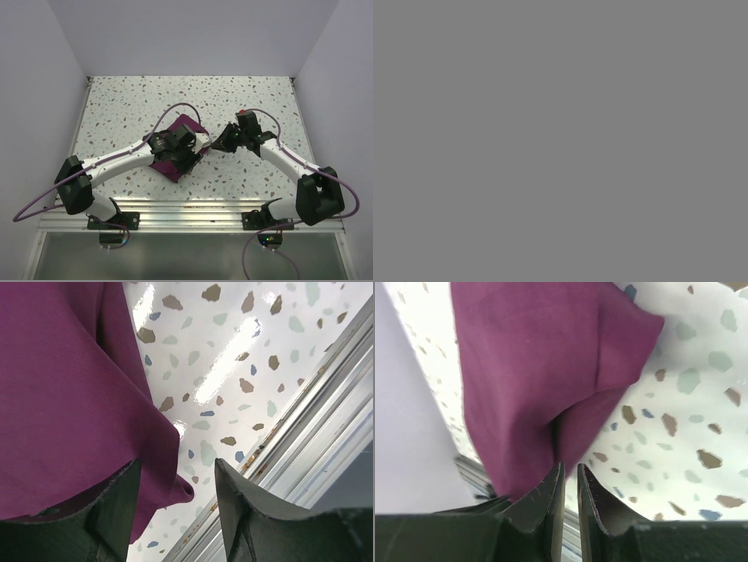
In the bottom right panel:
(1) Tell me how far into the scene point [485, 397] sits, measured from the camera. In cm, please. Digits only.
Solution: 30.2
(2) What's the distance to point [744, 489] from the camera position (cm)? Digits only.
Solution: 19.4
(3) Give the depth of point [669, 499] relative to the camera. In cm, please. Digits only.
Solution: 25.4
